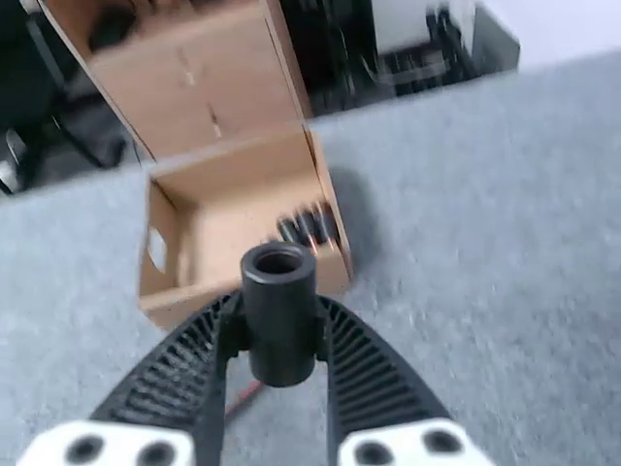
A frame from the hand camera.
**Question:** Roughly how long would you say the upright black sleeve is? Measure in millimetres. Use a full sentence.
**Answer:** The estimate for the length of the upright black sleeve is 42 mm.

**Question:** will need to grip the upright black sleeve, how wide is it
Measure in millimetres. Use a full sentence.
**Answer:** The upright black sleeve has a width of 19 mm.

